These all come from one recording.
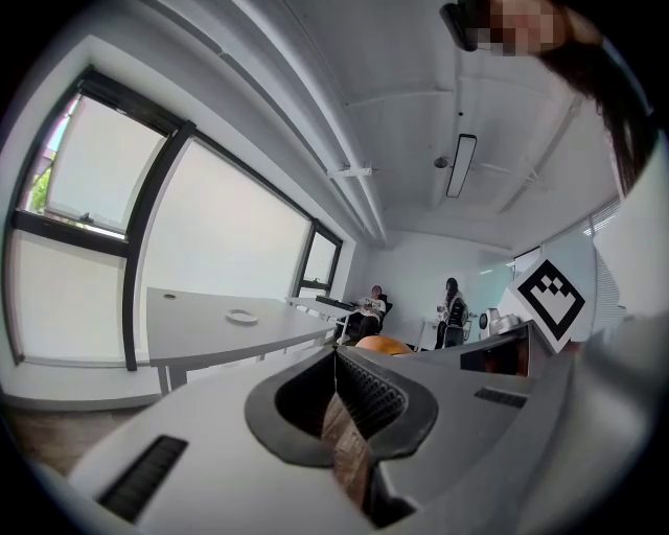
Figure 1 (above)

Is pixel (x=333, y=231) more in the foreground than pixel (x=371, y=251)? Yes
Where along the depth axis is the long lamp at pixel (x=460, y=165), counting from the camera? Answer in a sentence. The z-distance from the camera to the long lamp at pixel (x=460, y=165) is 1.43 m.
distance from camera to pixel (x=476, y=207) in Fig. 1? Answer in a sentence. Pixel (x=476, y=207) in Fig. 1 appears at a camera distance of 2.72 m.
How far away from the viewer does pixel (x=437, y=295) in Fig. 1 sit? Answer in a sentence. The camera is separated from pixel (x=437, y=295) in Fig. 1 by 2.87 m.
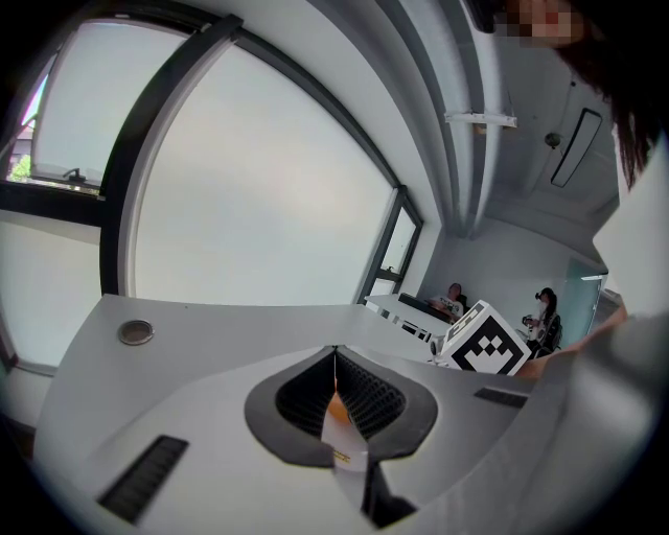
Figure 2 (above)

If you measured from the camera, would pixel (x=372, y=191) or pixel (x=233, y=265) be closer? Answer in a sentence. Of pixel (x=372, y=191) and pixel (x=233, y=265), the shallower in depth is pixel (x=233, y=265).
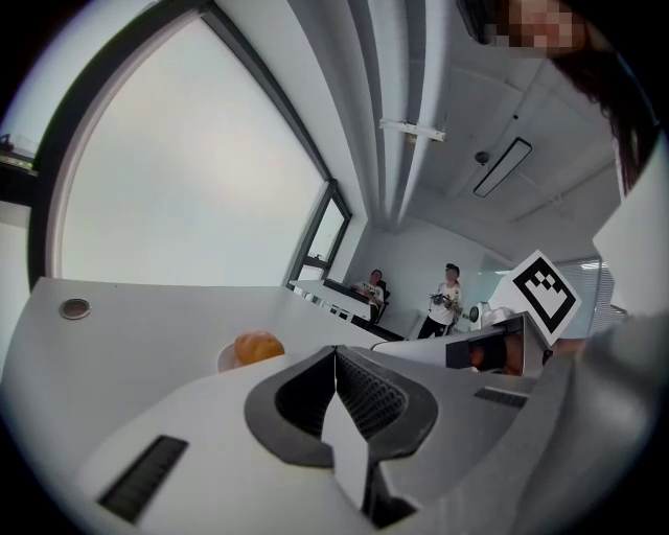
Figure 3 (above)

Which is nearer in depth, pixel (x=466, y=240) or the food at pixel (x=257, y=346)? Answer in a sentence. Of pixel (x=466, y=240) and the food at pixel (x=257, y=346), the lower depth value goes to the food at pixel (x=257, y=346).
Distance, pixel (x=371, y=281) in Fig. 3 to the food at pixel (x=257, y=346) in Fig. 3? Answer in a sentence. The food at pixel (x=257, y=346) in Fig. 3 lies at a distance from pixel (x=371, y=281) in Fig. 3 of about 2.65 m.
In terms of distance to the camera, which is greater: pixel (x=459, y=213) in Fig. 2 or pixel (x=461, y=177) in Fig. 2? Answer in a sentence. Checking pixel (x=459, y=213) in Fig. 2 against pixel (x=461, y=177) in Fig. 2, the farther from the camera turns out to be pixel (x=459, y=213) in Fig. 2.
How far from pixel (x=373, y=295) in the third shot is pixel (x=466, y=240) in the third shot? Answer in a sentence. Going straight from pixel (x=466, y=240) in the third shot to pixel (x=373, y=295) in the third shot covers 2.36 m.
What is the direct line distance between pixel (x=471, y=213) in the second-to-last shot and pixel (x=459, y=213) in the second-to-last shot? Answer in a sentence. The estimated distance from pixel (x=459, y=213) in the second-to-last shot to pixel (x=471, y=213) in the second-to-last shot is 0.27 m.
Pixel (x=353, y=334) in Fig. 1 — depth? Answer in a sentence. Pixel (x=353, y=334) in Fig. 1 sits 2.50 m from the camera.
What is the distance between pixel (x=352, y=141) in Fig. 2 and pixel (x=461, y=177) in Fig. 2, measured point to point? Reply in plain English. Straight-line distance, pixel (x=352, y=141) in Fig. 2 to pixel (x=461, y=177) in Fig. 2: 1.00 m.
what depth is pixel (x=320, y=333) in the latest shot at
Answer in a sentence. Pixel (x=320, y=333) in the latest shot has a depth from the camera of 0.48 m.
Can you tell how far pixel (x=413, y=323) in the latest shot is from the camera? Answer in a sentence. The image puts pixel (x=413, y=323) in the latest shot at a depth of 2.86 m.
